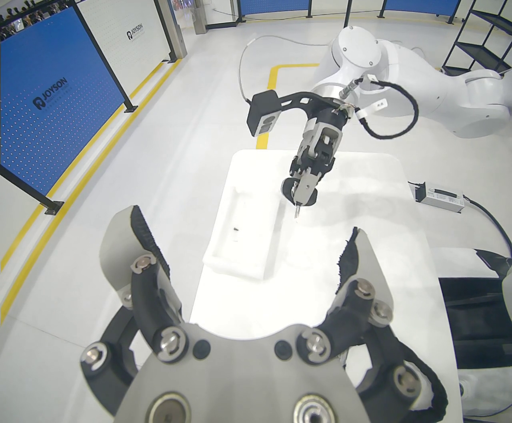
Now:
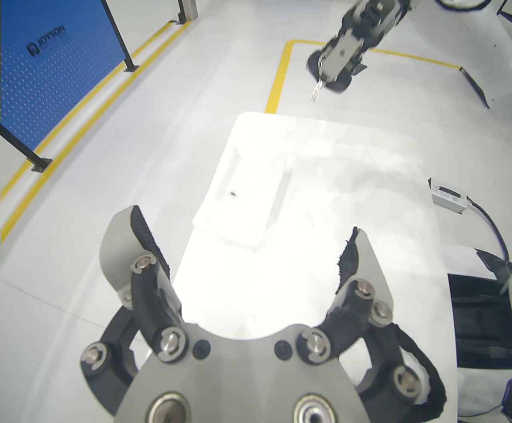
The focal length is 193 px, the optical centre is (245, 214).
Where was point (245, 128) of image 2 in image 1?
[241, 166]
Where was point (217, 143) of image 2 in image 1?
[216, 171]
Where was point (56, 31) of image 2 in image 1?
[58, 84]
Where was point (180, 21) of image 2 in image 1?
[171, 60]
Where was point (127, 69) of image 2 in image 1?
[127, 110]
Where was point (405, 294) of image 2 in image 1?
[401, 307]
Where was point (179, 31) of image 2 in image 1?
[171, 69]
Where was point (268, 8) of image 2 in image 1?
[251, 37]
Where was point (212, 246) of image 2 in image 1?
[222, 279]
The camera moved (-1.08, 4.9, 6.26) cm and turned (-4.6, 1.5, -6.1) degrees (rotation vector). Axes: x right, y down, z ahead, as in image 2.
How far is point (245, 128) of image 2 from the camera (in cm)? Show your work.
Same point in image 1: (241, 166)
Lens distortion: small
Corrected for the turn = (241, 166) rotated by (4.6, -1.5, 6.1) degrees = (242, 149)
Shift in y = 149 - 128 = 21 px
Pixels from centre = 149 - 214 = -65 px
Depth = (focal length × move down - pixels from centre × move ahead) / shift = (193 × 4.9 - (-65) × 6.26) / 21 = (945.7 - (-406.9)) / 21 = 1352.6 / 21 = 64.4 cm
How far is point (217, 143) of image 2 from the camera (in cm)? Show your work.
Same point in image 1: (216, 171)
Lens distortion: small
Corrected for the turn = (216, 171) rotated by (4.6, -1.5, 6.1) degrees = (216, 151)
Shift in y = 151 - 143 = 8 px, too small to triangulate
Estimated depth ≈ 150.5 cm
